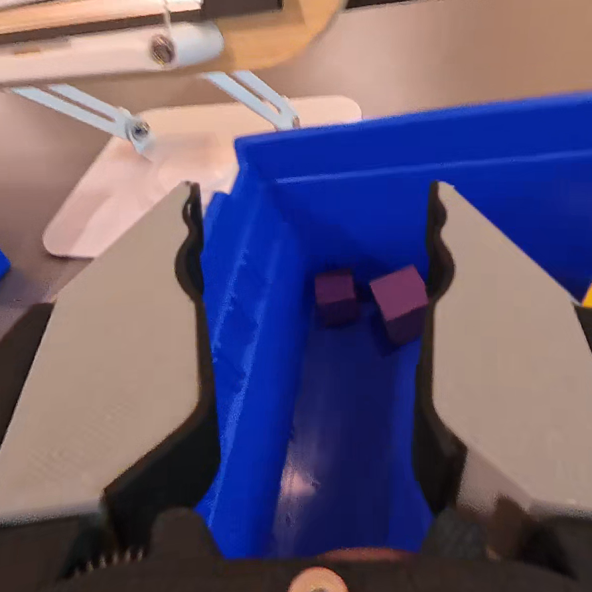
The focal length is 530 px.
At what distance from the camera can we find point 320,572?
56 mm

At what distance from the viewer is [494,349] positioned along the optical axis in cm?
8.3

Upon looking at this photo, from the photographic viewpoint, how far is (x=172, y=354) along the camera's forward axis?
0.274 feet

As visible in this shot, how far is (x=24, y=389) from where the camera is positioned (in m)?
0.079

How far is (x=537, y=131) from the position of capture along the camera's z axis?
0.203m

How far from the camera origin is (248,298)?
0.233 metres
